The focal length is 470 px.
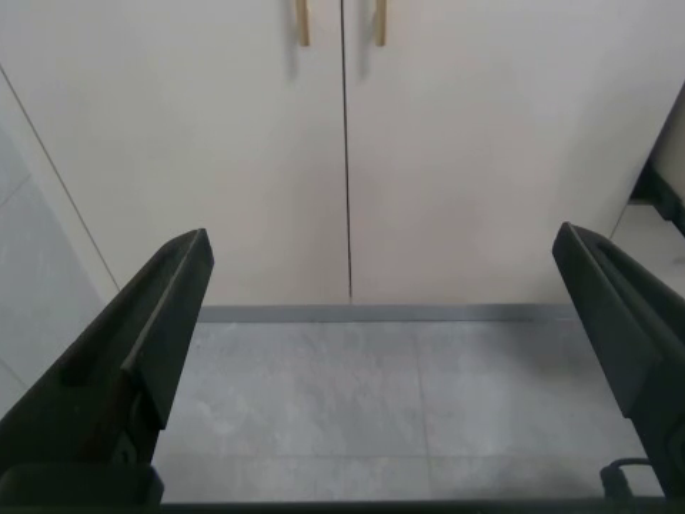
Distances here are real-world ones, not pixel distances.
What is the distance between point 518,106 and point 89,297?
2.412 ft

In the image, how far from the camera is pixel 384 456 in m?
0.79

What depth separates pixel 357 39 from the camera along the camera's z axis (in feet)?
1.74

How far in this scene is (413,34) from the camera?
525mm

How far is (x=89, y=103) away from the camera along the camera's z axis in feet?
1.91

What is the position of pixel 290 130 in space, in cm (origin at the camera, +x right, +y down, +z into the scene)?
(-6.8, -16.5, 61.2)

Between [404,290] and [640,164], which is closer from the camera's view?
[640,164]

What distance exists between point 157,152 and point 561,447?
31.65 inches

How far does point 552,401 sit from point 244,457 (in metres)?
0.57

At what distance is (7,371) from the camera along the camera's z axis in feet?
1.97

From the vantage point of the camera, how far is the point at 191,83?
565 mm

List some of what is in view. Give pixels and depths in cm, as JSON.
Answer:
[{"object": "doors", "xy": [324, 129], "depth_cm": 61.0}, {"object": "floor", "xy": [324, 386], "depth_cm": 88.4}]

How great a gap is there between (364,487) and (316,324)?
0.34 m

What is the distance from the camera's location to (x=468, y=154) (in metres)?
0.63

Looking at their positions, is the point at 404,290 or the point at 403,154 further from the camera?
the point at 404,290

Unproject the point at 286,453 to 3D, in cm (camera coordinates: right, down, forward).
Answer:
(-9.7, 33.9, 79.6)

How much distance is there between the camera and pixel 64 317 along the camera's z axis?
28.54 inches
